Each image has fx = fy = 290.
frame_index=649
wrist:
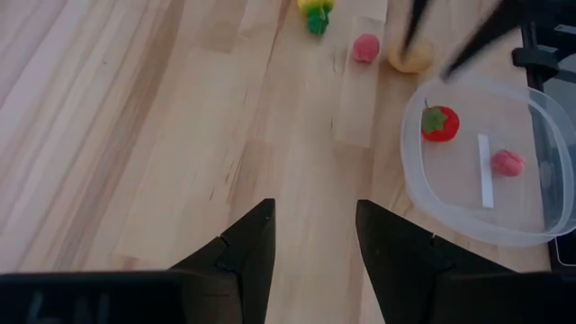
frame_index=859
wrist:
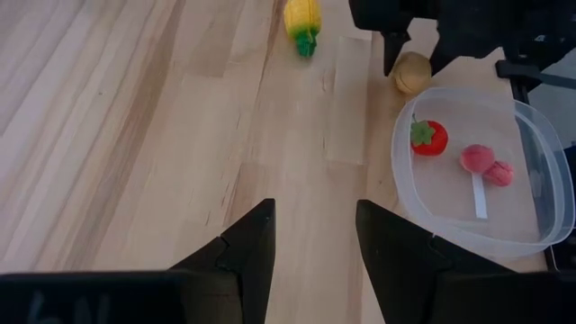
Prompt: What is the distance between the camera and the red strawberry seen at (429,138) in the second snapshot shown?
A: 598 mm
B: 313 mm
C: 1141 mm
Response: B

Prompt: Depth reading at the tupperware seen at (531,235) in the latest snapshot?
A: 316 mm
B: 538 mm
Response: A

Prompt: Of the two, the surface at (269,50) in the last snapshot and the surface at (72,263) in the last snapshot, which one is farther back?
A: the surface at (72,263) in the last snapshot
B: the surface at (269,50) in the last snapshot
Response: B

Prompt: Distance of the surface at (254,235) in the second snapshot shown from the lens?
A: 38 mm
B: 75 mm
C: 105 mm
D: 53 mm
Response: B

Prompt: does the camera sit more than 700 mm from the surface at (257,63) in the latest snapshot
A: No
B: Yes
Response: A

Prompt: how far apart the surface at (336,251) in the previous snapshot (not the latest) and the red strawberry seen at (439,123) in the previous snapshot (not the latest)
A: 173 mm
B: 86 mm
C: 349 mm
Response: A

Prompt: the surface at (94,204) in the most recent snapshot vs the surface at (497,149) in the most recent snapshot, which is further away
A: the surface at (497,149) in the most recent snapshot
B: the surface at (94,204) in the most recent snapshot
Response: A

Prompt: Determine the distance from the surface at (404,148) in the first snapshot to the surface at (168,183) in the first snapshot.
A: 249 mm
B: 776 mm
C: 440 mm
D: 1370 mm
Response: A

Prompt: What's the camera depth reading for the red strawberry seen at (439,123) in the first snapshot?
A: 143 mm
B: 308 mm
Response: B

